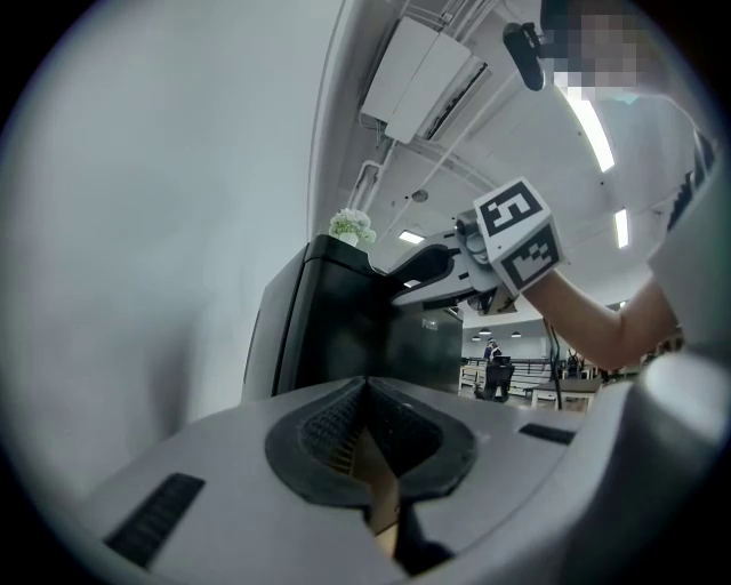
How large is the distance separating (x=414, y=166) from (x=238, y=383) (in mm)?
3005

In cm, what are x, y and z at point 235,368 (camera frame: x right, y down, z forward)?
(-51.4, 30.1, 55.9)

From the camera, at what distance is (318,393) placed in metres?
0.082

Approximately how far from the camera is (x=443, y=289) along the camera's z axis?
17.6cm

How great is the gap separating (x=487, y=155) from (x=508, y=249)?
2.712m

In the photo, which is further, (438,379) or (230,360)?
(230,360)

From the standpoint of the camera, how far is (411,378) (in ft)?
0.780

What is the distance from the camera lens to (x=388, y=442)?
8.0 cm

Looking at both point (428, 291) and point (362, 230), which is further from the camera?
point (362, 230)

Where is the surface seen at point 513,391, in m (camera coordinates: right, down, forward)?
(4.513, 3.014, 3.870)

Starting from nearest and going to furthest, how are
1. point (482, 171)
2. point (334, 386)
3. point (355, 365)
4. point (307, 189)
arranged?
1. point (334, 386)
2. point (355, 365)
3. point (307, 189)
4. point (482, 171)

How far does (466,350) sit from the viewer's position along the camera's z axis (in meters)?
5.025

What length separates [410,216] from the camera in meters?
3.245

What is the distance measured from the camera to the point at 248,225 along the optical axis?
0.474m

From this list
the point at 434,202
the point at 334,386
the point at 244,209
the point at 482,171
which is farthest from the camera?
the point at 434,202

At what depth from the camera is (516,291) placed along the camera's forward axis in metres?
0.136

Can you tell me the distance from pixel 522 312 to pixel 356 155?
5.802 m

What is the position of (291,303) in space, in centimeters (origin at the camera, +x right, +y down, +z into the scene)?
(-7.9, 1.2, 17.8)

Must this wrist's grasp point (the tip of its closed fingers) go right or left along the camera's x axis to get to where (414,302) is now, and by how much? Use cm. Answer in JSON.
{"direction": "right", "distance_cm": 4.9}

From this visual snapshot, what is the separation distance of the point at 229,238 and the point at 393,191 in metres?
2.943

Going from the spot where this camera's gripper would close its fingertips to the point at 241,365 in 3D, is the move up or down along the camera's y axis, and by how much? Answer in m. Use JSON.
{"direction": "down", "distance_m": 0.257}

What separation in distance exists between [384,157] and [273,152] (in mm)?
1475

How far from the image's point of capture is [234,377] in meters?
0.549

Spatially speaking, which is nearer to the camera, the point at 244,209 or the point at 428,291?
the point at 428,291

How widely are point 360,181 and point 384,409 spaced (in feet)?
7.092

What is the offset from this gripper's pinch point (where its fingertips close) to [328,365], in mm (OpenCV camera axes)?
(-45, 19, 52)

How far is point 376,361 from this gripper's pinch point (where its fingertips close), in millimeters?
95
